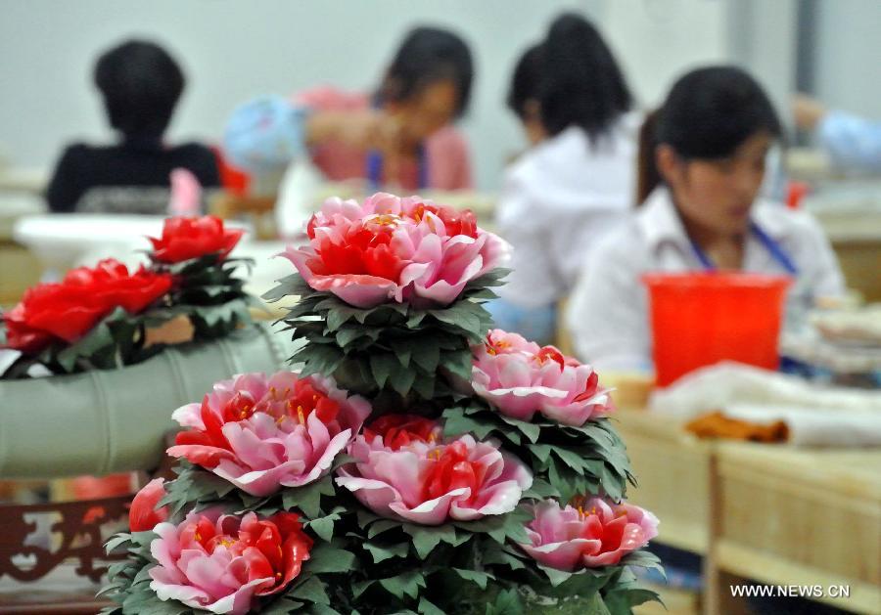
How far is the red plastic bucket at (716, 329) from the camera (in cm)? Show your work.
Endpoints: (643, 281), (790, 281)
Physical span: about 18.8 cm
Span in pixels = 790 - 643 = 147 px
Focal length: about 3520 px
Distance = focal length * physical span / span in pixels = 3520 * 18.8 / 147 = 450.2 cm
